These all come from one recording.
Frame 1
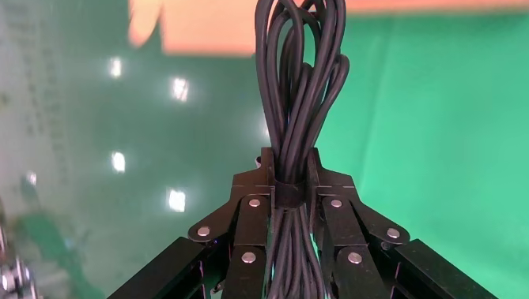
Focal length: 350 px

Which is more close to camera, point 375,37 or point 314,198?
Point 314,198

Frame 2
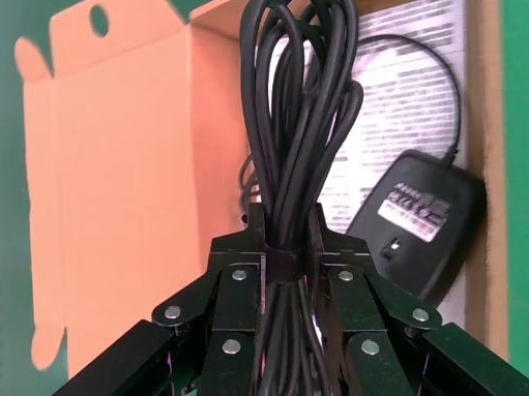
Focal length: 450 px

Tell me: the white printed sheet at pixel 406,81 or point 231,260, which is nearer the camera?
Point 231,260

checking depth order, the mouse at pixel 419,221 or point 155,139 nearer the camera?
The mouse at pixel 419,221

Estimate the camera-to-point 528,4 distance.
~20.4 cm

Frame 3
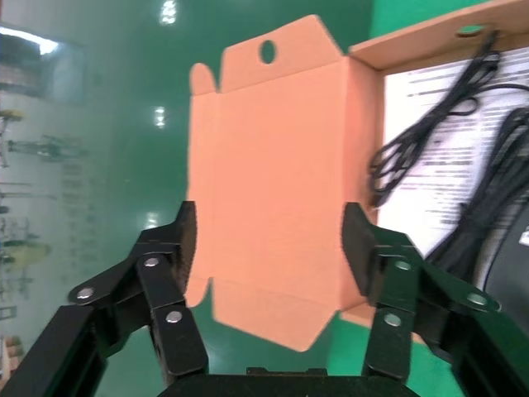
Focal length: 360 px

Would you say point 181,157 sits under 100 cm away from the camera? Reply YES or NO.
YES

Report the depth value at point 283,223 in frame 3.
~36.9 cm

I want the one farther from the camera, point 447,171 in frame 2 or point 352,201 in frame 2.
Point 352,201 in frame 2

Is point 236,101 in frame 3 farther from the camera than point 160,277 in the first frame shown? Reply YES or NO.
YES

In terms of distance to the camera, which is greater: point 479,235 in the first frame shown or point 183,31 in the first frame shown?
Point 183,31 in the first frame shown

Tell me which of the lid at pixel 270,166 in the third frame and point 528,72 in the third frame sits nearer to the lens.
Point 528,72 in the third frame

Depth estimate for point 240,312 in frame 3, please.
~41.4 cm

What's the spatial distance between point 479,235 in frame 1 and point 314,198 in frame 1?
~22.2 cm

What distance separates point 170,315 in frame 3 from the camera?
~9.3 cm

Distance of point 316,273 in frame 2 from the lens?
~13.4 cm

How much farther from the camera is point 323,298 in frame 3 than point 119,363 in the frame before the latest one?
25.0 cm

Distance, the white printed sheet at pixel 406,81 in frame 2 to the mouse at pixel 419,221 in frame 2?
~7.7 cm

